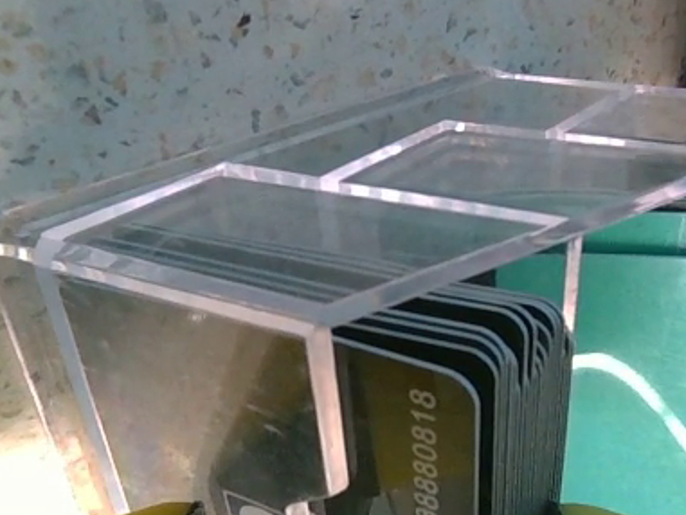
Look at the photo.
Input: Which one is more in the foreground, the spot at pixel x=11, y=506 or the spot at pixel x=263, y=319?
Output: When the spot at pixel x=11, y=506 and the spot at pixel x=263, y=319 are compared by distance to the camera, the closer is the spot at pixel x=263, y=319.
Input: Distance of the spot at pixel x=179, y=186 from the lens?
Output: The range from the camera to the spot at pixel x=179, y=186 is 0.101 metres.
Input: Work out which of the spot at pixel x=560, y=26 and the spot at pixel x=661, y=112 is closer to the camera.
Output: Comparing the spot at pixel x=560, y=26 and the spot at pixel x=661, y=112, the smaller distance from the camera belongs to the spot at pixel x=661, y=112.
